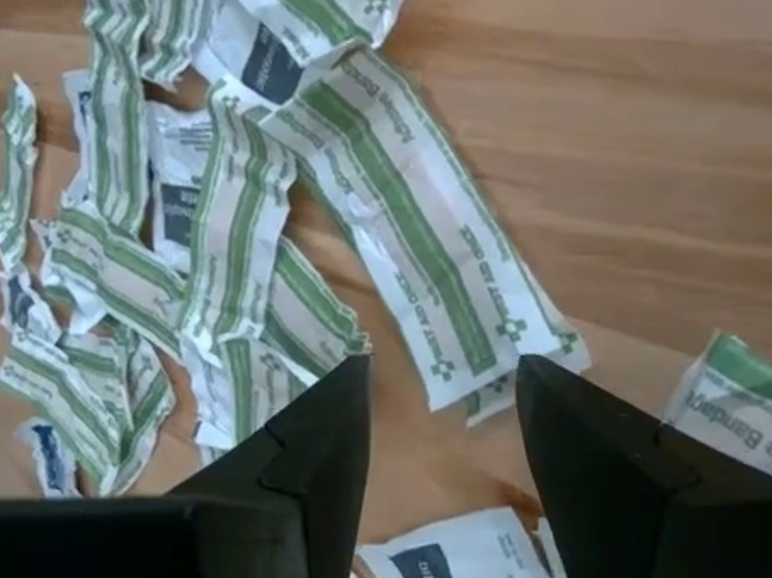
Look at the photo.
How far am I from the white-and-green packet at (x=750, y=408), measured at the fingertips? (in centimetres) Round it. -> 5 cm
